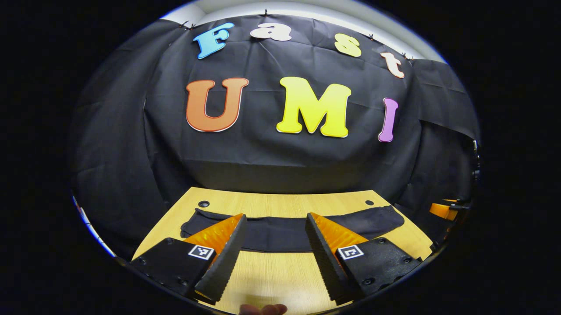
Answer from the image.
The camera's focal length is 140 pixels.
The surface at <300, 214> lies at roughly 21 inches from the camera.
The estimated depth of the surface at <307, 59> from the camera is 20 inches.
The distance separating the surface at <293, 199> and the surface at <236, 113> is roughly 21 inches.
The surface at <351, 210> is at a depth of 22 inches.
The scene depth at the surface at <293, 199> is 26 inches.
The image puts the surface at <236, 113> at a depth of 22 inches.
